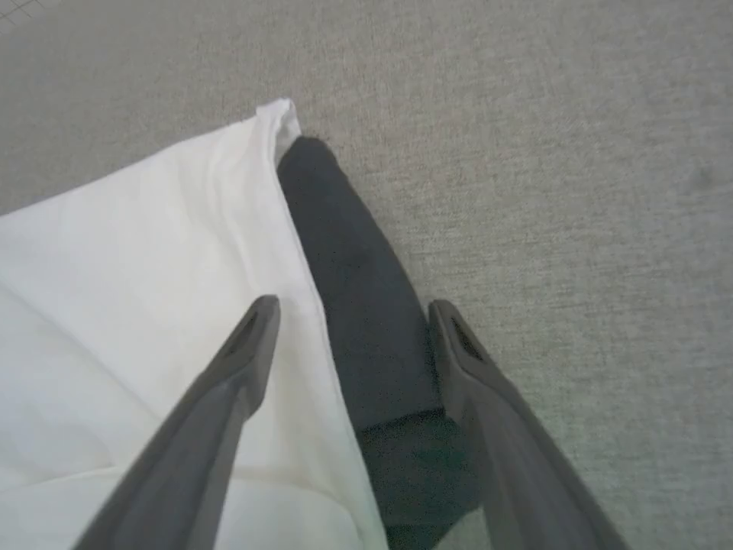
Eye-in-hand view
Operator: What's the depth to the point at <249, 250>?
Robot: Around 13.6 centimeters.
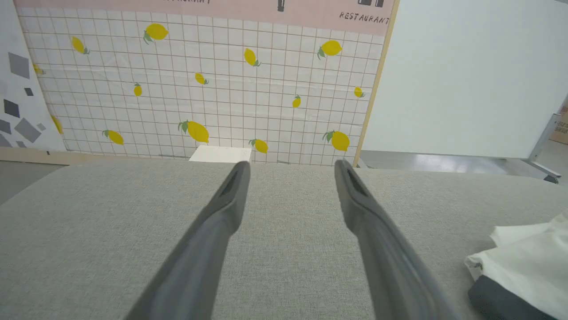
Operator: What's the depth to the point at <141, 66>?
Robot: Around 77.4 centimeters.
